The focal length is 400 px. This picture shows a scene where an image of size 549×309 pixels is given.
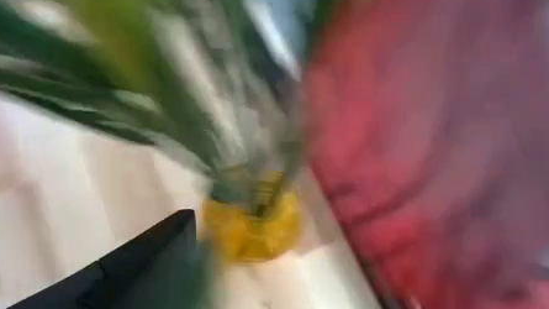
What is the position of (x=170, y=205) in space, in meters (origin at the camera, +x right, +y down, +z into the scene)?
(-0.090, 0.044, 0.346)

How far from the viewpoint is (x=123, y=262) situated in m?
0.07

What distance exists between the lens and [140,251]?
0.08 meters

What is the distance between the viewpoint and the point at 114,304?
59mm

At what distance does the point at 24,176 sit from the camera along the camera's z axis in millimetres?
331

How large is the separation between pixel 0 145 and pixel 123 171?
104 millimetres

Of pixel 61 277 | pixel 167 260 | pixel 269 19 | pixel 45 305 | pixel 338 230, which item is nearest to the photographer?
pixel 45 305

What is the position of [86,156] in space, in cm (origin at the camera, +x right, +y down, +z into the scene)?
(-16.4, 0.2, 34.7)

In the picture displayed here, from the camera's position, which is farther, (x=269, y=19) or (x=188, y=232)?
(x=269, y=19)

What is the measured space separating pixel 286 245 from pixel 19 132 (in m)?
0.25

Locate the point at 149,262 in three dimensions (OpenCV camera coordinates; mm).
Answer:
(-23, 20, 73)

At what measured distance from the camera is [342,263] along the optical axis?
14.09 inches

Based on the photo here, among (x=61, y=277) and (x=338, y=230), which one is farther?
(x=338, y=230)

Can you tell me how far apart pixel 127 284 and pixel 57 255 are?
0.29m

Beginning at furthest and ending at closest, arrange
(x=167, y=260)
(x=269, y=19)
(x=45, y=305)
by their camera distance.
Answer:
(x=269, y=19) → (x=167, y=260) → (x=45, y=305)

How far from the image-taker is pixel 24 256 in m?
0.31

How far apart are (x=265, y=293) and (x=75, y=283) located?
288mm

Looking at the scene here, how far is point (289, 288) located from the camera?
0.34 meters

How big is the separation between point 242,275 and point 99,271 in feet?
0.92

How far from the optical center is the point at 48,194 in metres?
0.33

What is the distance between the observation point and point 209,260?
1.105ft

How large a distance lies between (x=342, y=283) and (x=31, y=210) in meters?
0.27

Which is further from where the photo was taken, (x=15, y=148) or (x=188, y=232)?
(x=15, y=148)
